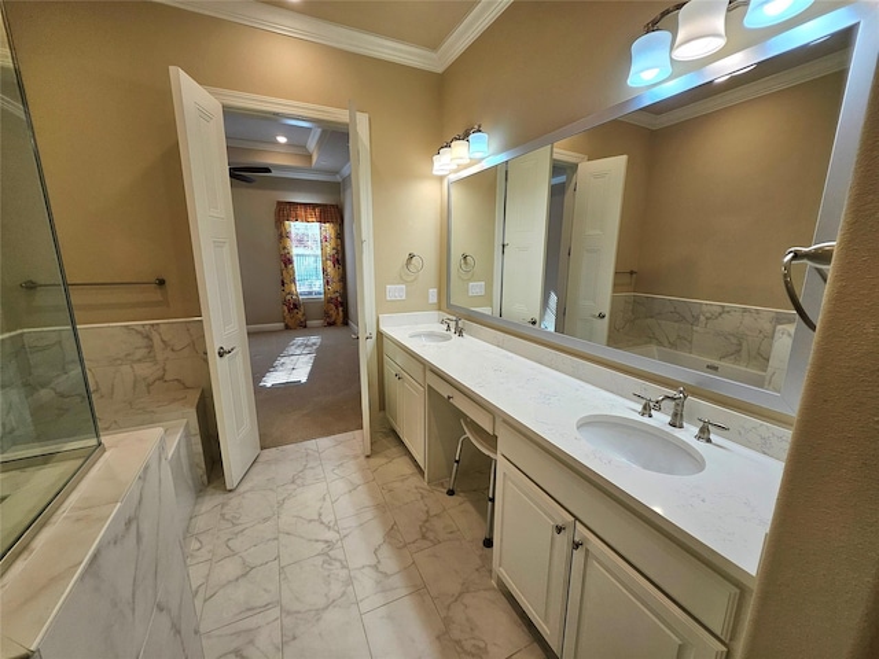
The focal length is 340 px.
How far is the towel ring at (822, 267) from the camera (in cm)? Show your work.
Opposite edges: (832, 240), (811, 331)
Physical size ≈ 15.0 cm
Size in the image = √((832 − 811)² + (331 − 240)²) = 93 px
Distance = focal length × physical size ÷ size in the image = 340 × 15.0 ÷ 93 = 54.8 cm
